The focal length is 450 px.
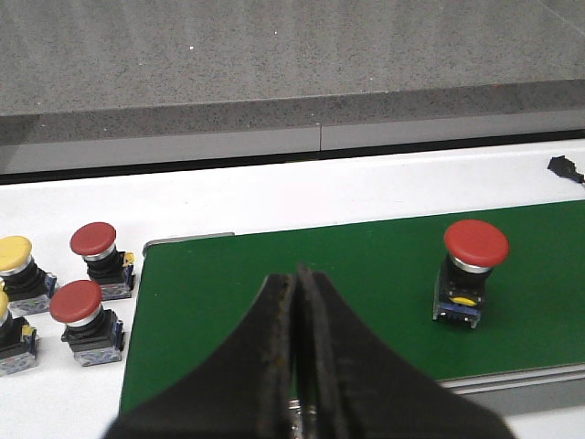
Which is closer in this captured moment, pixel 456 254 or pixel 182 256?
pixel 456 254

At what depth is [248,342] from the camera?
8.2cm

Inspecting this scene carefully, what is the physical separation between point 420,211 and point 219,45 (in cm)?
35.4

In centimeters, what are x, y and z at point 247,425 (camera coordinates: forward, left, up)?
(5.4, 0.6, -2.7)

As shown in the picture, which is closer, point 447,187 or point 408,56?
point 447,187

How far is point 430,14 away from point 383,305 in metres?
0.52

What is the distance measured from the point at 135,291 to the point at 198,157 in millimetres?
200

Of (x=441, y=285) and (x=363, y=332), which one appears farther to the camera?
(x=441, y=285)

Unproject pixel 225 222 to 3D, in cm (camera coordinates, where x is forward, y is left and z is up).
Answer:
(50.4, 7.7, -2.6)

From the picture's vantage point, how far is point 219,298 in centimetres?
34.8

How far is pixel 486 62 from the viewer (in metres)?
0.56

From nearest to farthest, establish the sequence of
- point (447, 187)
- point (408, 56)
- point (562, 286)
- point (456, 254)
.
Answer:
point (456, 254) < point (562, 286) < point (447, 187) < point (408, 56)

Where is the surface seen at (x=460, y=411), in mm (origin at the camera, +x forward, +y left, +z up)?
(60, -22, -28)

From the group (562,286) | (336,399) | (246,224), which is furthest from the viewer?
(246,224)

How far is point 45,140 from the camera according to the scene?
1.739 ft

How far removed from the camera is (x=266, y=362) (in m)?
0.07

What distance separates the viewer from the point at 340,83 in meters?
0.54

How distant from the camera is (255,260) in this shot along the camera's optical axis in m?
0.38

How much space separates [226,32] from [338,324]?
0.64m

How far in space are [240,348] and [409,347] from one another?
0.850 ft

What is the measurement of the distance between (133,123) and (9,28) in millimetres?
341

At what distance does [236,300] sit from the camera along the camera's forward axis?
1.135ft

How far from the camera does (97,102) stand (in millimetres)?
515
